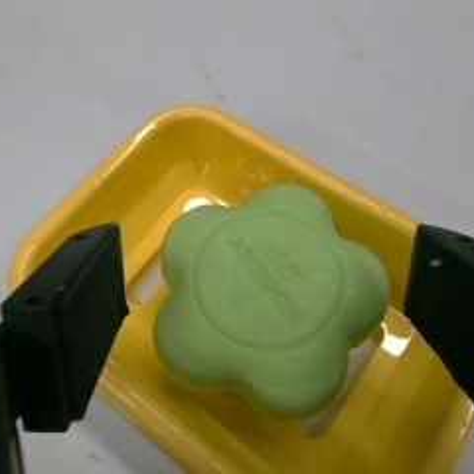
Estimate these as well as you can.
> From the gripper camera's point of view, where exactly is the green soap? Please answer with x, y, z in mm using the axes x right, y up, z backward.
(12, -16, -109)
